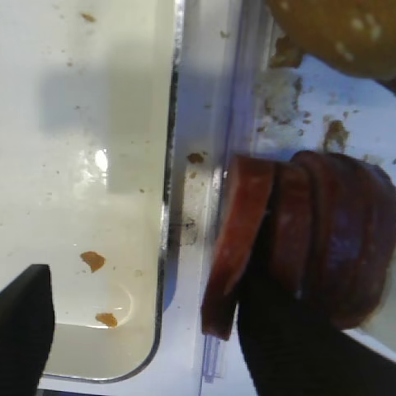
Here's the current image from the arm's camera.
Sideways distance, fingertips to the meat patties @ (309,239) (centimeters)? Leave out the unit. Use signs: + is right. +4.6
